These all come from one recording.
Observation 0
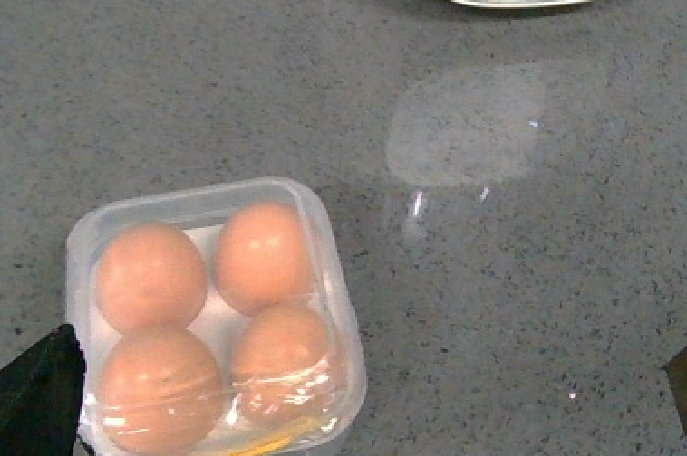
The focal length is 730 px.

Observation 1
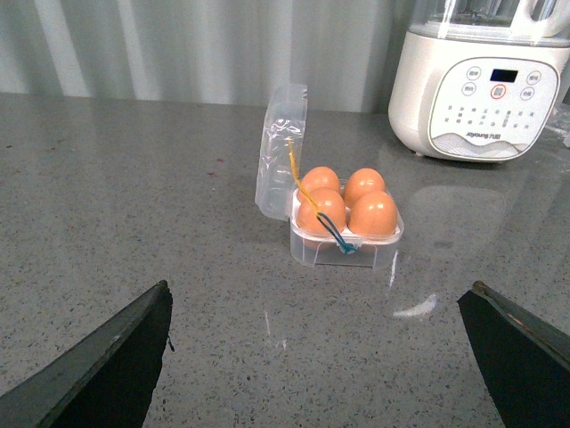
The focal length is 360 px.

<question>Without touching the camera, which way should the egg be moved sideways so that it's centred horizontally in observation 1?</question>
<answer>left</answer>
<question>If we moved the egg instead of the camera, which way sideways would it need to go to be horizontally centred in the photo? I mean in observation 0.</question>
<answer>right</answer>
